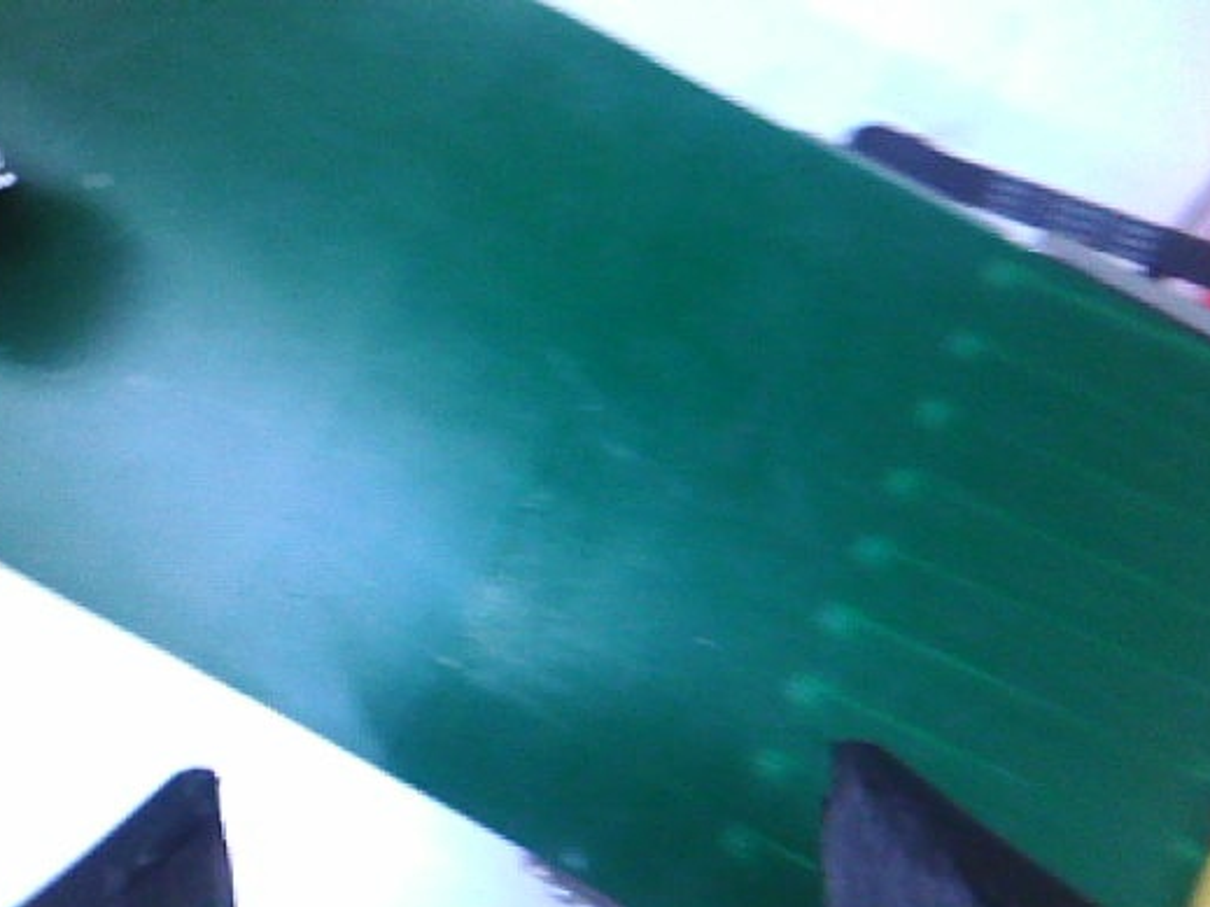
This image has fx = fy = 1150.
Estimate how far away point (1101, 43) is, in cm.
30.9
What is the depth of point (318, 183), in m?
0.22
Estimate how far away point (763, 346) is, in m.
0.22
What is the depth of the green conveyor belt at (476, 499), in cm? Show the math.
True span ≈ 14.2 cm
Edge pixels: (352, 749), (683, 85)
Apparent span = √((683 − 352)² + (749 − 85)²) = 742 px
Distance from the camera = focal length × true span / apparent span = 1150 × 14.2 / 742 = 22.0 cm
